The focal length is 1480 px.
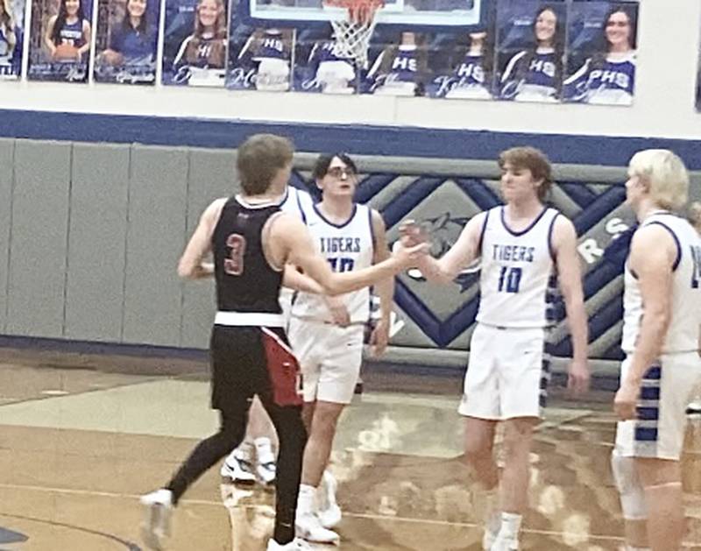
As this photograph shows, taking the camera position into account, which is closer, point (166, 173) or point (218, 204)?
point (218, 204)

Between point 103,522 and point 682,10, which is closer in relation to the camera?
point 103,522

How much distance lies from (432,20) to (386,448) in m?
5.43

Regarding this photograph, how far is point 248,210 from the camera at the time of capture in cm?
563

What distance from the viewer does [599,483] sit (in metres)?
8.29

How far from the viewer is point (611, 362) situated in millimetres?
12633

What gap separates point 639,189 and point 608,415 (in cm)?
657

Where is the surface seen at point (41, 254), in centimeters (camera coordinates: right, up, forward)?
(-289, 20, 1387)

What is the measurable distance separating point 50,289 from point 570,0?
545cm

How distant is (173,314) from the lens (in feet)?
44.5

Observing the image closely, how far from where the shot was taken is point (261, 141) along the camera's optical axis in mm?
5648

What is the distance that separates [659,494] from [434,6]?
346 inches

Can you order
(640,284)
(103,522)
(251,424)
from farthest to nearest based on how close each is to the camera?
1. (251,424)
2. (103,522)
3. (640,284)

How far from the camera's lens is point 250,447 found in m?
7.93

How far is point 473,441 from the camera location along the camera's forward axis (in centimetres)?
611

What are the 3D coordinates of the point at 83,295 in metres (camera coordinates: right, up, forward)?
(-2.48, -0.19, 13.79)

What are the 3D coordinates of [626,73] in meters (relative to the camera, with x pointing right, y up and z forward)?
(2.45, 1.79, 13.15)

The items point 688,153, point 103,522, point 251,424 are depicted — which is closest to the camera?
point 103,522

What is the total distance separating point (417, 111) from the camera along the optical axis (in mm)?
13555

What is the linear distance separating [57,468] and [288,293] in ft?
5.71

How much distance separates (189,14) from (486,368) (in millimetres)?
8632

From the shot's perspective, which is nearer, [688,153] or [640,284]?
[640,284]

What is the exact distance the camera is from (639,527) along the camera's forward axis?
559 centimetres
